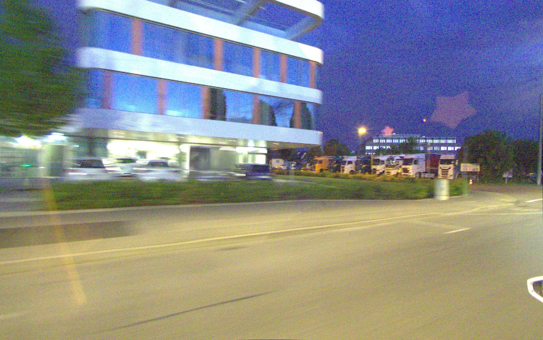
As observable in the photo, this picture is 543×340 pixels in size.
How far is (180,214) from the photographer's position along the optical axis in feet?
29.1

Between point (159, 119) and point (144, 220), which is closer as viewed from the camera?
point (144, 220)

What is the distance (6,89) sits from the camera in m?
10.4

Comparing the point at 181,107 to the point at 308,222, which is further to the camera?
the point at 181,107

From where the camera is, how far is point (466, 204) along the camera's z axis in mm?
13492

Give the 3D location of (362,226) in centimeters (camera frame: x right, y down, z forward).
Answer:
(268, 159, 842)

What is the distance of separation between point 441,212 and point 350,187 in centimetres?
401

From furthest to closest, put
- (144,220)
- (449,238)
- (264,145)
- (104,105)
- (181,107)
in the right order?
(264,145)
(181,107)
(104,105)
(144,220)
(449,238)

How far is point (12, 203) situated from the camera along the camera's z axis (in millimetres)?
9427

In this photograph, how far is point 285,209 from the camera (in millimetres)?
10528

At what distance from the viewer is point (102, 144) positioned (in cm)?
2665

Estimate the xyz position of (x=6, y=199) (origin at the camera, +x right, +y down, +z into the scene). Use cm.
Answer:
(-906, 90, 945)

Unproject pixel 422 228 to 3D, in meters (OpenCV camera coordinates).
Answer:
(4.38, 1.58, 8.19)

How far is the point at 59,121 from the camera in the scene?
42.5ft

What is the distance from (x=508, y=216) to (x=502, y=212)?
1.40m

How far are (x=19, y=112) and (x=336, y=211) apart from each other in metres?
13.0

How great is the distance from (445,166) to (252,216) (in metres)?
41.0

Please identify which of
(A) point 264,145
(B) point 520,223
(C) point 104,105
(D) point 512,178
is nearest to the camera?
(B) point 520,223

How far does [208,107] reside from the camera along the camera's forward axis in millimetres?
20253

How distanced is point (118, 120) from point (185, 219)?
1229cm

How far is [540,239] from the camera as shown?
6644 mm

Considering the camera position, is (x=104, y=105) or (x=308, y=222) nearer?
(x=308, y=222)

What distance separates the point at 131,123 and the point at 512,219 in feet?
64.2
